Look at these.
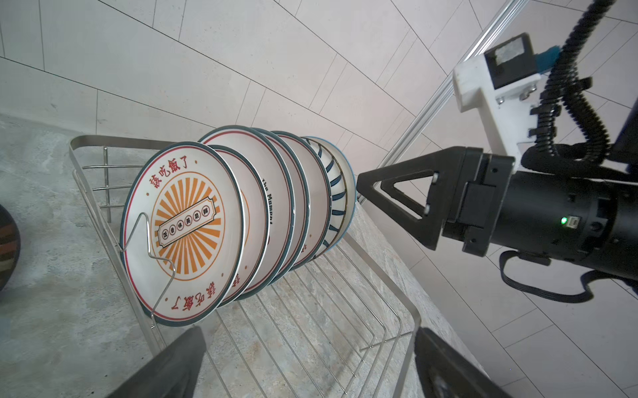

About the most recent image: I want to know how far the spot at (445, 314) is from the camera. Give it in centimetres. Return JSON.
{"answer_cm": 67.3}
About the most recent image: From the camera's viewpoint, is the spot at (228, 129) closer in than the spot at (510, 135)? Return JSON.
{"answer": false}
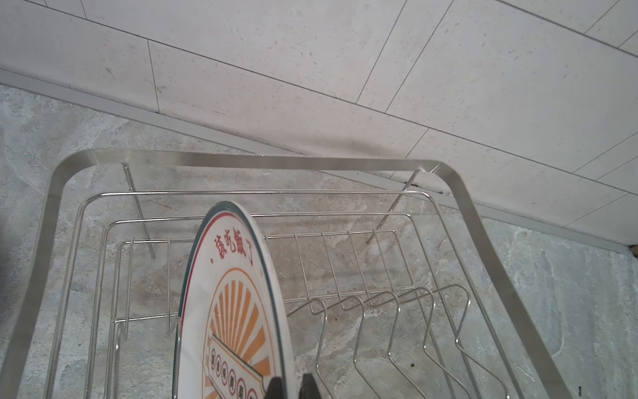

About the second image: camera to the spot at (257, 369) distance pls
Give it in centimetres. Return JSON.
{"answer_cm": 11.1}
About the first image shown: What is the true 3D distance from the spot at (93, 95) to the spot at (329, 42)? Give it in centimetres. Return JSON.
{"answer_cm": 45.9}
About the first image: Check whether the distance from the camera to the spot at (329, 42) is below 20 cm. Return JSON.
{"answer": false}
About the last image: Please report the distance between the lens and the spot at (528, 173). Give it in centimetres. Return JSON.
{"answer_cm": 42.7}
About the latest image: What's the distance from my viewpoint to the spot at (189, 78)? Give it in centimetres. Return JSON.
{"answer_cm": 33.0}
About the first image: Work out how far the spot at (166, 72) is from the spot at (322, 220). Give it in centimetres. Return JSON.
{"answer_cm": 39.1}
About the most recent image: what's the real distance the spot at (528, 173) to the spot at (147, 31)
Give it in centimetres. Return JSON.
{"answer_cm": 49.9}
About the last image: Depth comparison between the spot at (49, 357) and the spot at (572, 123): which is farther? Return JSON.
{"answer": "spot at (572, 123)"}
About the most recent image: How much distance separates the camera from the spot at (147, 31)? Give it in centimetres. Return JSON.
{"answer_cm": 29.2}
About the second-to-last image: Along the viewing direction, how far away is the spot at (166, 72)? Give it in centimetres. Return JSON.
{"answer_cm": 40.9}
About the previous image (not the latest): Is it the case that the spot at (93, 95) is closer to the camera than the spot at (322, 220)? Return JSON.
{"answer": false}
